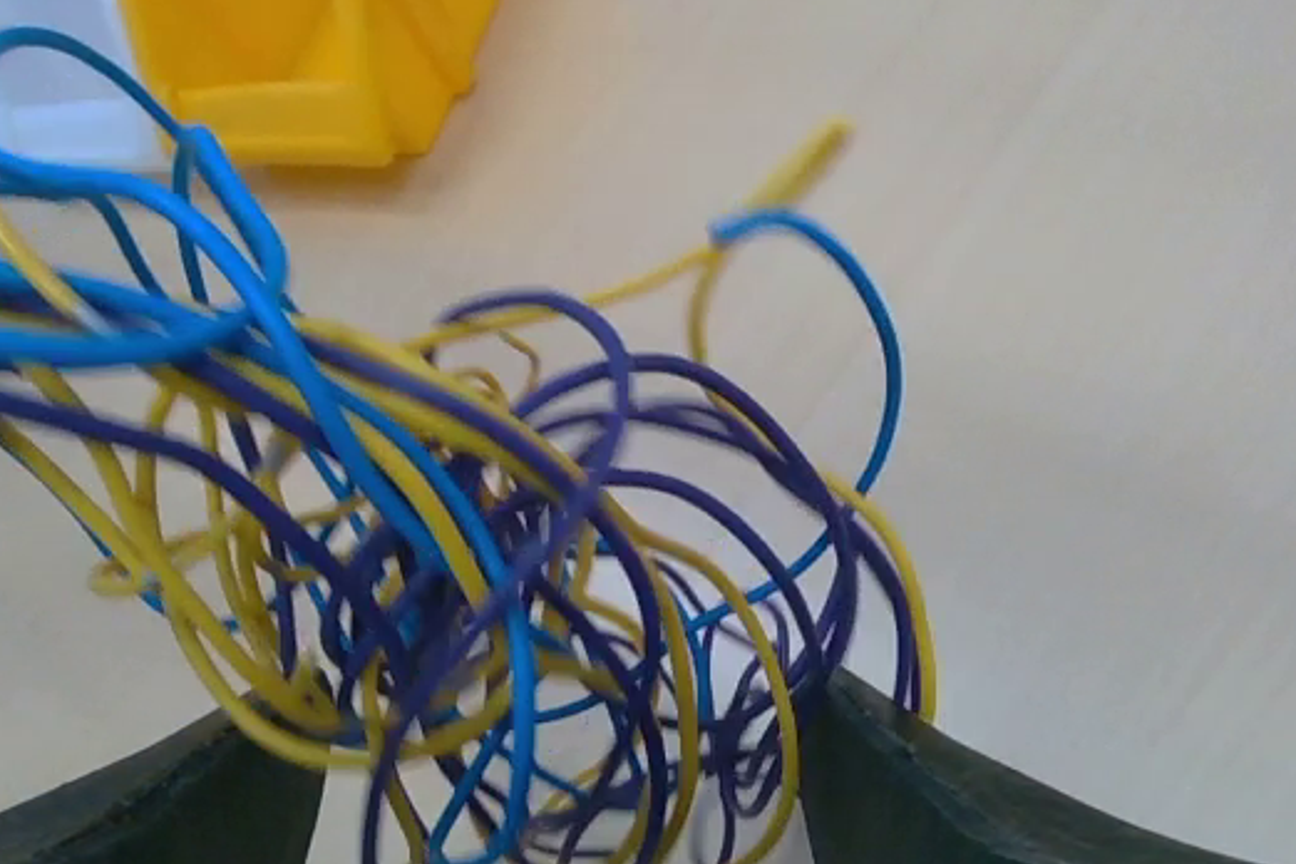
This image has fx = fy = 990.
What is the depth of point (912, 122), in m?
0.292
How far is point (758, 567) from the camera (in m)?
0.259
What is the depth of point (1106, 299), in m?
0.246
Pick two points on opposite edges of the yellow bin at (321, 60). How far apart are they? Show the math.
Real size: about 12.7 cm
Edges: (137, 60), (472, 60)
Size in the image = 472 - 137 = 335 px
